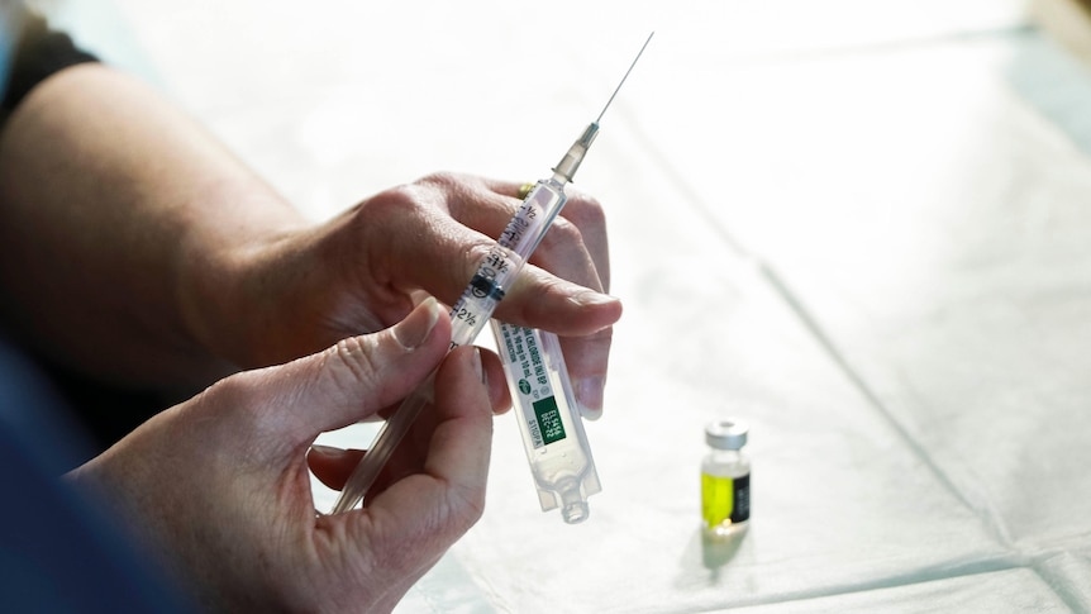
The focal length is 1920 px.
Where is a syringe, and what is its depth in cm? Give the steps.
Position in the image: (484, 298)
Edges: (343, 510), (651, 36)
Span in pixels = √((651 - 343)² + (510 - 36)²) = 565 px
Actual span ≈ 14.5 cm
Distance from the camera = focal length × actual span / span in pixels = 1920 × 14.5 / 565 = 49.3 cm
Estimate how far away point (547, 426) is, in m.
0.496
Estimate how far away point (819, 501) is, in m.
0.566
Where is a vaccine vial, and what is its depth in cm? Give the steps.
Position in the image: (725, 480)
Edges: (724, 537), (727, 420)
Span in pixels = √((727 - 724)² + (537 - 420)²) = 117 px
Actual span ≈ 3.3 cm
Distance from the camera = focal length × actual span / span in pixels = 1920 × 3.3 / 117 = 54.2 cm
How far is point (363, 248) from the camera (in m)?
0.536
